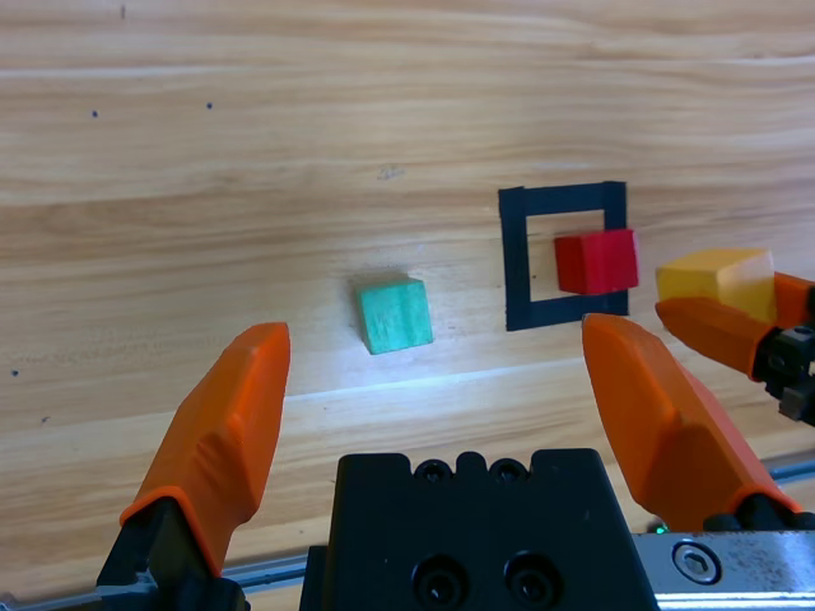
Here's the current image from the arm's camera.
Question: Before I do anything, I need to know how wide the green cube at pixel (394,317) is. (Unit: cm)
Answer: about 4.1cm

Question: How far away from the viewer does the green cube at pixel (394,317) sit? (Unit: cm)
Answer: about 31.2cm

